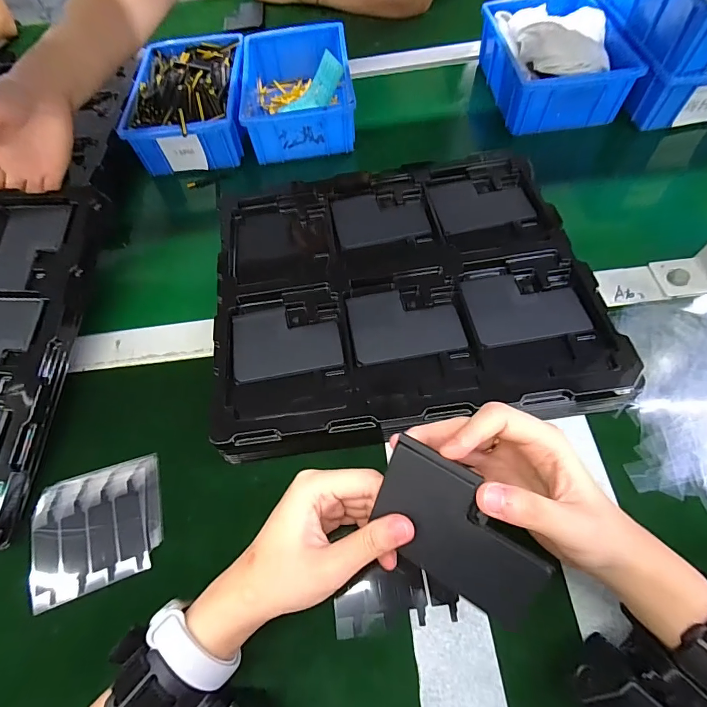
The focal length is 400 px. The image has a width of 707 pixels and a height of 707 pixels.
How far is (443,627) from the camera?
0.866 ft

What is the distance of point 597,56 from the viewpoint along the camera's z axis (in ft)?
1.585

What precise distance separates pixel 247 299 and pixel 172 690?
277mm

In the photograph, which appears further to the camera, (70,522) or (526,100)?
(526,100)

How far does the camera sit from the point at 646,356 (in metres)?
0.355

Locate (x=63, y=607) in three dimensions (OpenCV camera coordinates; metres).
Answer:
(-0.208, 0.182, 0.275)

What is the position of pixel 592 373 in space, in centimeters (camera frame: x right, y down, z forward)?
(17.6, 1.5, 30.2)

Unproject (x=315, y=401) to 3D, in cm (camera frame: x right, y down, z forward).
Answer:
(-3.0, 3.7, 30.9)

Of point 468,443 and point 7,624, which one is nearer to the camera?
point 468,443

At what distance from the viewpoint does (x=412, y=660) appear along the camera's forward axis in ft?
0.839

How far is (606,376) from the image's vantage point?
0.300 m

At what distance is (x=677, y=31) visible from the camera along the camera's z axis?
43.5cm

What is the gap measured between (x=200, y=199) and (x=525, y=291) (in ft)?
1.509

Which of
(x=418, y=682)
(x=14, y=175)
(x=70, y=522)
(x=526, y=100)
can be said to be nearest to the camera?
(x=418, y=682)

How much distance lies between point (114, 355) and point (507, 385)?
35.9 cm

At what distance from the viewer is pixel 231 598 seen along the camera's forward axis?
0.733 feet

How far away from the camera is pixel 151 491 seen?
1.035 feet

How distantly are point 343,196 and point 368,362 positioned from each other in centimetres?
20.4

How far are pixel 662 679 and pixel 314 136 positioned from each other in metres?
0.556

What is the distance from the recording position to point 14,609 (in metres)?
0.273

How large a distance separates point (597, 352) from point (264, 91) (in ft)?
1.882

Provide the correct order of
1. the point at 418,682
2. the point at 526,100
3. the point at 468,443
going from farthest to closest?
1. the point at 526,100
2. the point at 418,682
3. the point at 468,443

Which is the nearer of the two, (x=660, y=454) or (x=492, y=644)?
(x=492, y=644)
